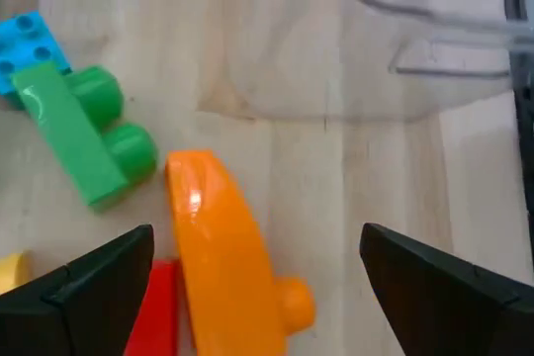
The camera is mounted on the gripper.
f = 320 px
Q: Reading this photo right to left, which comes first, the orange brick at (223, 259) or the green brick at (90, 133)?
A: the orange brick
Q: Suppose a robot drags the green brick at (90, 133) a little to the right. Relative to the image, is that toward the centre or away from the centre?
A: toward the centre
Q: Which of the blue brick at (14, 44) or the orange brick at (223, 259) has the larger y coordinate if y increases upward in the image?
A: the blue brick
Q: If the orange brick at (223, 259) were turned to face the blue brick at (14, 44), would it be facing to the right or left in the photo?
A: left
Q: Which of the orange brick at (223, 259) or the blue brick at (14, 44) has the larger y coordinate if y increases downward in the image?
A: the orange brick
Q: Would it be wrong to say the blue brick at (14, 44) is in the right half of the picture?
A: yes
